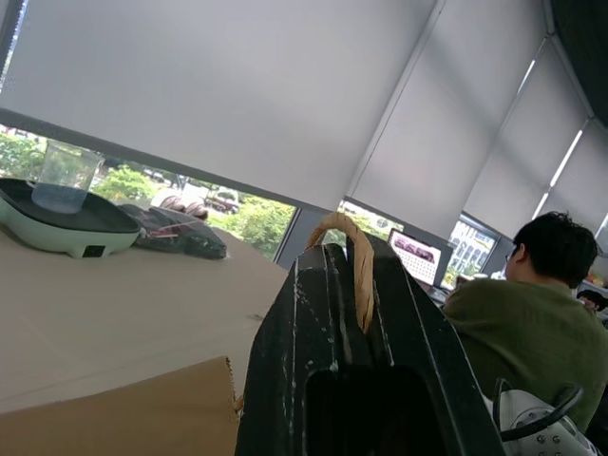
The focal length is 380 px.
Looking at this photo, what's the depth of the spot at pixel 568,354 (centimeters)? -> 90.6
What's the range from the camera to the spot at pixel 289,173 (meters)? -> 1.318
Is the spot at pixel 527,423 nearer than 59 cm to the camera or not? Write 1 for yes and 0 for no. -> 1
